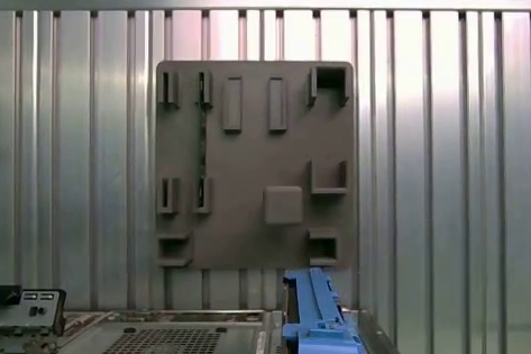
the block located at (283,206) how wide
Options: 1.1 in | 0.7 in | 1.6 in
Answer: 1.1 in
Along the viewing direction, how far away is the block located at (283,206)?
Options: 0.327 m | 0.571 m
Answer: 0.327 m
